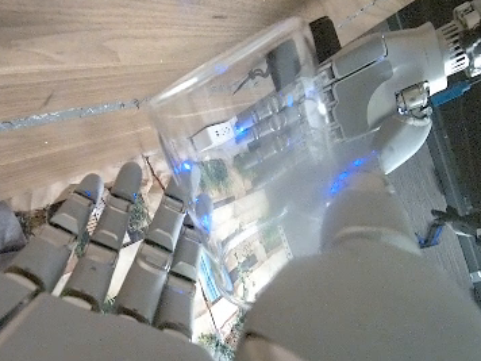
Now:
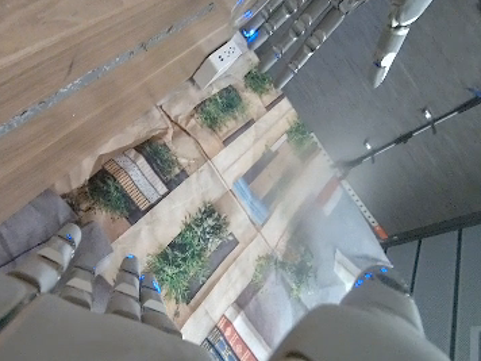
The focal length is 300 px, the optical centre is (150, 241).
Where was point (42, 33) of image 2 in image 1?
[16, 59]
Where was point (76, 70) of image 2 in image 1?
[55, 104]
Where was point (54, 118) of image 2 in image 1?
[21, 139]
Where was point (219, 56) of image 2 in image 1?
[216, 130]
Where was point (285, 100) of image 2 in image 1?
[262, 192]
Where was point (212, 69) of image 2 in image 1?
[208, 139]
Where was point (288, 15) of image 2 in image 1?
[272, 129]
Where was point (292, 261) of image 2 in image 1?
[233, 347]
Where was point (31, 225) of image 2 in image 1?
out of view
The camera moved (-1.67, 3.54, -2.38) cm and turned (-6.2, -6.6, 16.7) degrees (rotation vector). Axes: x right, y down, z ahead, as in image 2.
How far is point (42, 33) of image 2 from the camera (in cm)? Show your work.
Same point in image 1: (16, 59)
Lens distortion: small, but non-square pixels can throw off triangulation
Depth: about 21.4 cm
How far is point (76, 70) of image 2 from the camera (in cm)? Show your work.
Same point in image 1: (55, 104)
Lens distortion: small, but non-square pixels can throw off triangulation
Depth: about 29.4 cm
